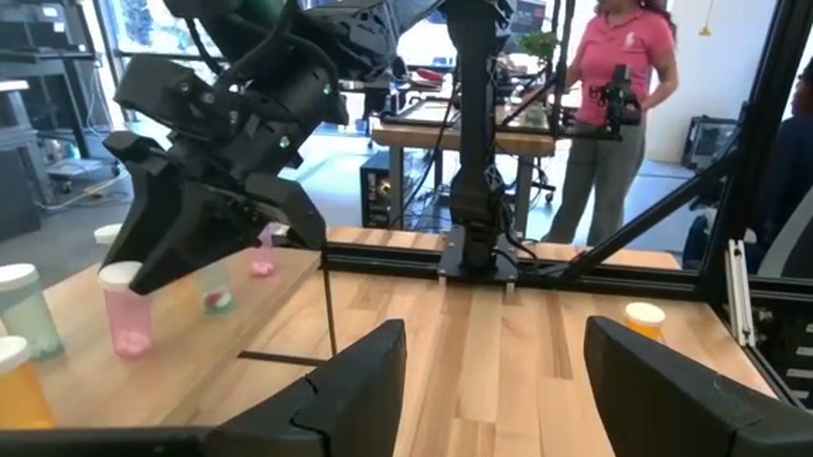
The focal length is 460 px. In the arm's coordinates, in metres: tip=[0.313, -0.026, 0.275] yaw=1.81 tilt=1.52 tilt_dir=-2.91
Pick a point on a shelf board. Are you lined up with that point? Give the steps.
Shelf board: pixel (208, 369)
Spot straight below the gripper: below the picture
Error right in the picture ~ -0.164 m
Error up in the picture ~ 0.158 m
Picture right, in the arm's axes = (cos(yaw), sin(yaw)) = (cos(1.81), sin(1.81)) = (-0.237, 0.972)
Picture up, in the arm's axes = (-sin(yaw), cos(yaw)) = (-0.972, -0.237)
Move = error right * picture right + error up * picture up = -0.164 * (-0.237, 0.972) + 0.158 * (-0.972, -0.237) = (-0.115, -0.197) m
New position = tip + move = (0.313, -0.026) + (-0.115, -0.197) = (0.198, -0.223) m
Length of the move = sqrt((-0.115)**2 + (-0.197)**2) = 0.228 m
Lined up (within 0.02 m)? 0.228 >= 0.02, so no
